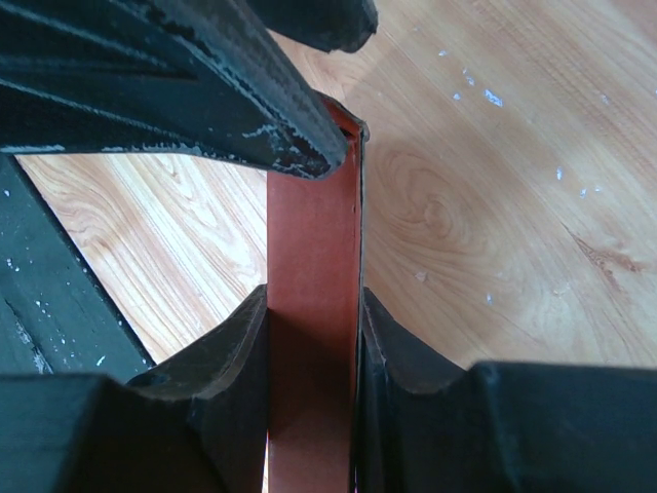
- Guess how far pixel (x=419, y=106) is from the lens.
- 180 millimetres
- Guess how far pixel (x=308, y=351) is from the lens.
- 113 millimetres
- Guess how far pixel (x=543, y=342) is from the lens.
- 175 millimetres
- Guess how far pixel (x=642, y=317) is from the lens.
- 163 millimetres
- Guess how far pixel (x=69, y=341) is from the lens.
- 256 millimetres
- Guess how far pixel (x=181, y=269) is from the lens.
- 227 millimetres
